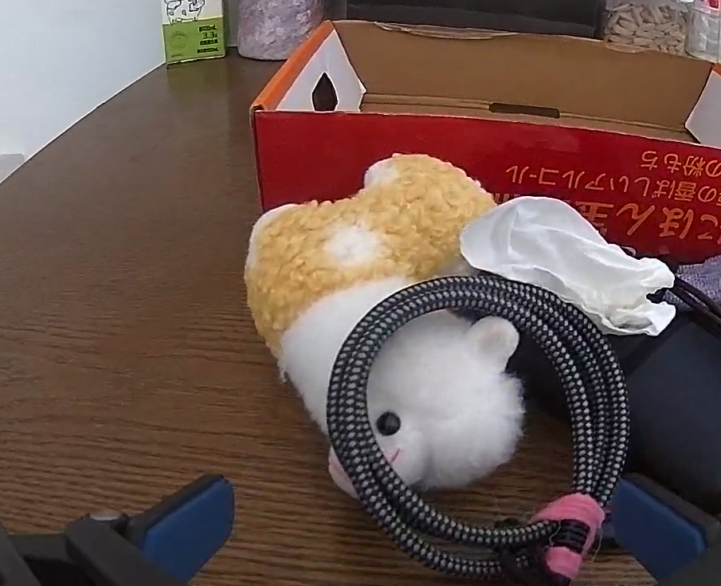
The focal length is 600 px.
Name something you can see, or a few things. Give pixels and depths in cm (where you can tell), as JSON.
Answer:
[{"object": "dark navy oval pouch", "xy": [708, 429], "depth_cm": 16.3}, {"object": "open red cardboard box", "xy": [557, 174], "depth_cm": 26.3}, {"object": "crumpled white tissue", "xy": [573, 261], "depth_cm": 18.0}, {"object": "coiled black-and-white braided cable", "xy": [477, 405]}]

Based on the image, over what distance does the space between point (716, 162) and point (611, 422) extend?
6.51 inches

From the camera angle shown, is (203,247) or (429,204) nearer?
(429,204)

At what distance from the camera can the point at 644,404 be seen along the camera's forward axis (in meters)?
0.174

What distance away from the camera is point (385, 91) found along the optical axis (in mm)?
474

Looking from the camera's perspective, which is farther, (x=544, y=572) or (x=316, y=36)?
(x=316, y=36)

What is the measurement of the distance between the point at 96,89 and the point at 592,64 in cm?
68.2

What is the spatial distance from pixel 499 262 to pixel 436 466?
66mm

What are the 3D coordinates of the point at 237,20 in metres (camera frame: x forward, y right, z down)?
(0.659, -0.154, -0.330)

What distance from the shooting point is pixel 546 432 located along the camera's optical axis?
20.0cm

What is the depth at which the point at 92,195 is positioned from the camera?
14.36 inches

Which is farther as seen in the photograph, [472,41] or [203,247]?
[472,41]

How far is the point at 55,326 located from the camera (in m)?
0.257

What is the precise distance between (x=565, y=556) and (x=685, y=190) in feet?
0.654

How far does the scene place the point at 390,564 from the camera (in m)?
0.162

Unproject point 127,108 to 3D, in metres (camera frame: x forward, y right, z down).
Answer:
(0.513, -0.222, -0.174)

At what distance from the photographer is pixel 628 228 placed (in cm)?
27.6

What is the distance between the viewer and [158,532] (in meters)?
0.102
